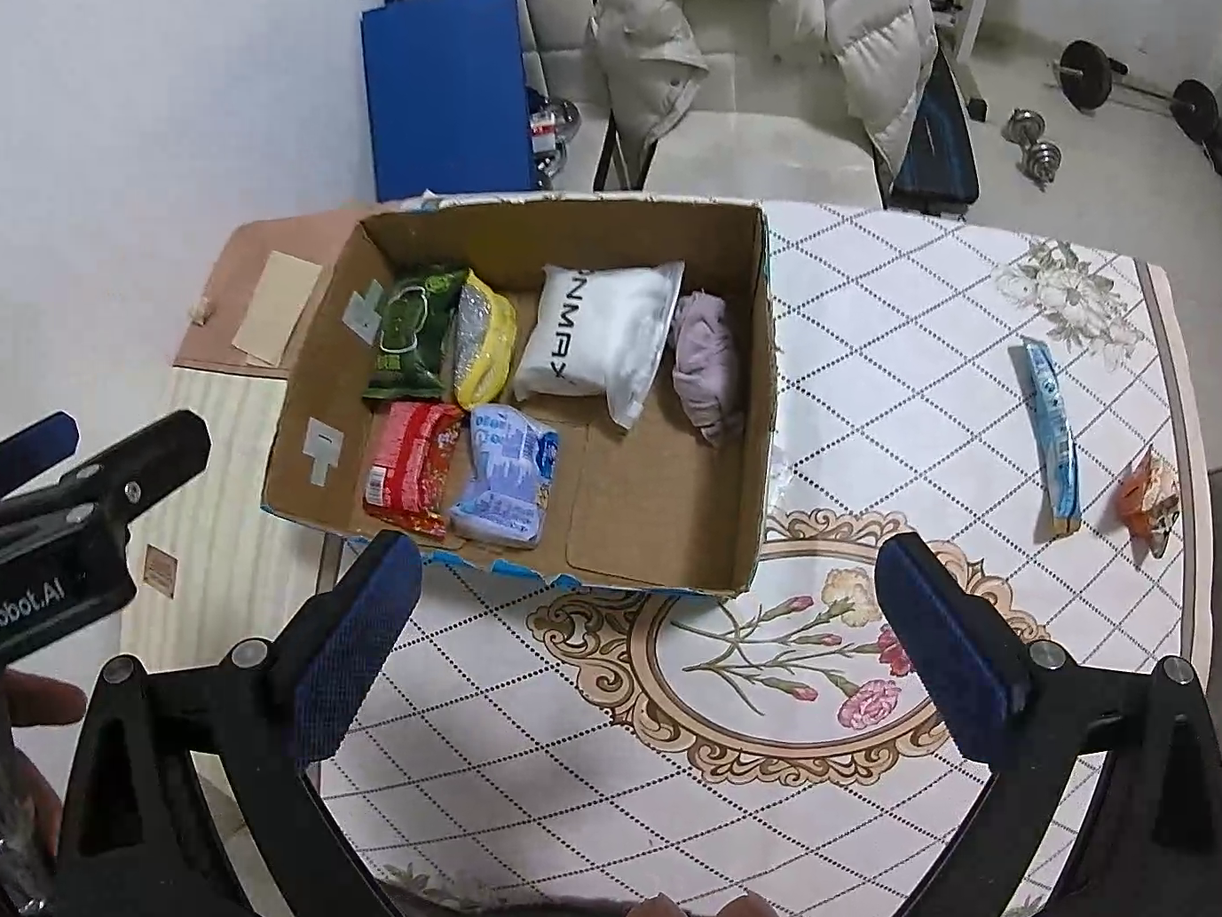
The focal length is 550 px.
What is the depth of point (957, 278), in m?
0.428
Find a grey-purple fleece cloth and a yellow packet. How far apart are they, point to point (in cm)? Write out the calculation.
Grey-purple fleece cloth: at (706, 363), depth ~ 37.0 cm
Yellow packet: at (484, 339), depth ~ 39.8 cm
Gap in the image plane ~ 16.3 cm
Depth gap = 39.8 - 37.0 = 2.8 cm
Straight-line distance = sqrt(gap in the image plane**2 + depth gap**2) = sqrt(16.3**2 + 2.8**2) = 16.5 cm
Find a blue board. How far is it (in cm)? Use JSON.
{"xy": [445, 90], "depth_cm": 80.0}
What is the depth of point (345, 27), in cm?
68.9
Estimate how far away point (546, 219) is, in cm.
38.1
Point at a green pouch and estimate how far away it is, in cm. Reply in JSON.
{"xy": [416, 315], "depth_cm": 40.6}
